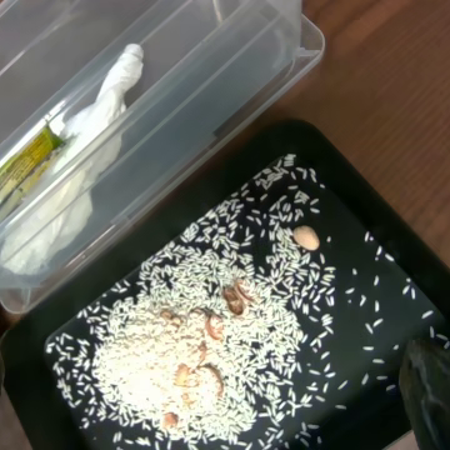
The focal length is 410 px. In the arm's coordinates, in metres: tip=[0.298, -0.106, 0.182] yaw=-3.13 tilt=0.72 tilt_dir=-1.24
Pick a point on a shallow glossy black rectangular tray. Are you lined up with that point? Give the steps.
Shallow glossy black rectangular tray: pixel (365, 426)
Where the gripper would land, going straight down: (273, 341)
Offset right in the image ≈ 0.053 m
Offset up in the image ≈ -0.050 m
Image right, in the arm's axes = (cos(yaw), sin(yaw)) = (cos(-3.13), sin(-3.13)) = (-1.000, -0.012)
Image up, in the arm's axes = (-sin(yaw), cos(yaw)) = (0.012, -1.000)
Move = offset right × image right + offset up × image up = 0.053 × (-1.000, -0.012) + (-0.050) × (0.012, -1.000) = (-0.054, 0.049) m
Target = tip + move = (0.298, -0.106) + (-0.054, 0.049) = (0.244, -0.057) m
Length of the move = √((-0.054)² + 0.049²) = 0.073 m
Lined up (within 0.02 m)? 0.073 ≥ 0.02, so no
